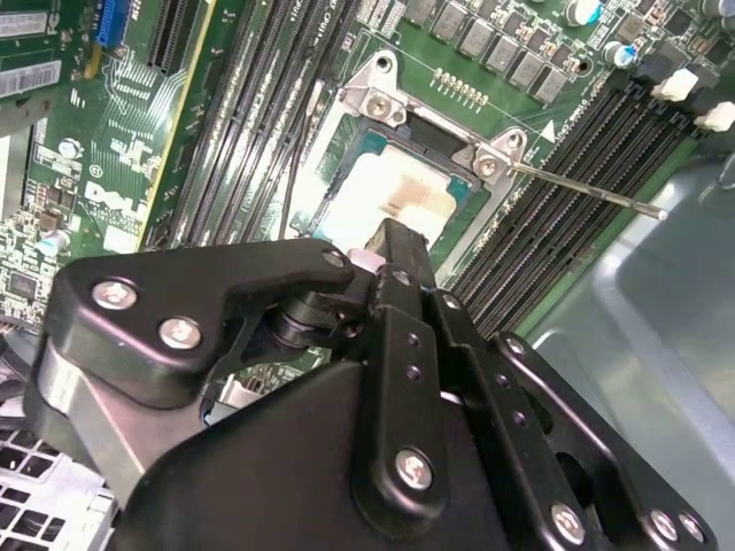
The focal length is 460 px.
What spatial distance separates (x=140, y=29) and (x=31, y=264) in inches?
4.75

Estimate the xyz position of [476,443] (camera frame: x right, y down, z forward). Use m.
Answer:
(0.020, 0.032, 0.084)

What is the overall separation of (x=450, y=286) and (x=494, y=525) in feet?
0.462

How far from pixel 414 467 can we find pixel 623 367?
136 millimetres

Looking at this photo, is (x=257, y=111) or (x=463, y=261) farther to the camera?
(x=463, y=261)

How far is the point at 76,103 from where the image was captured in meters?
0.168

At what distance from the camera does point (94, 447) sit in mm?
65

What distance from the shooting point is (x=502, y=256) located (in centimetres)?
19.8

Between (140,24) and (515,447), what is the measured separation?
0.173 meters

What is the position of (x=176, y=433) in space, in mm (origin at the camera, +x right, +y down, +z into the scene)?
(-27, 23, 65)

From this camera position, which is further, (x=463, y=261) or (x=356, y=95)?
(x=463, y=261)

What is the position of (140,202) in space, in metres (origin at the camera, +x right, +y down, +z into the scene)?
(-0.094, -0.029, 0.188)

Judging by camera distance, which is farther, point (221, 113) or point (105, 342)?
point (221, 113)

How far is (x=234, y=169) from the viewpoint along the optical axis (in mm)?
178

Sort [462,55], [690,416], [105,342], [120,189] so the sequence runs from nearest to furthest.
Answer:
[105,342]
[690,416]
[462,55]
[120,189]

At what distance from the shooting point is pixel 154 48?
0.149 metres

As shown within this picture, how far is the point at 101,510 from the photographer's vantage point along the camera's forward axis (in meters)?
0.239

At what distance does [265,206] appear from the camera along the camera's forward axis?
186mm

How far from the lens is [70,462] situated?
249 millimetres

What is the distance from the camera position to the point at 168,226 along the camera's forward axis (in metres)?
0.184

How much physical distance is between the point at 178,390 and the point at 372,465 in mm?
30

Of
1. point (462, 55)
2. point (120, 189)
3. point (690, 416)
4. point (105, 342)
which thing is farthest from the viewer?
point (120, 189)

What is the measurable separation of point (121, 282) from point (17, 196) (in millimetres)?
159
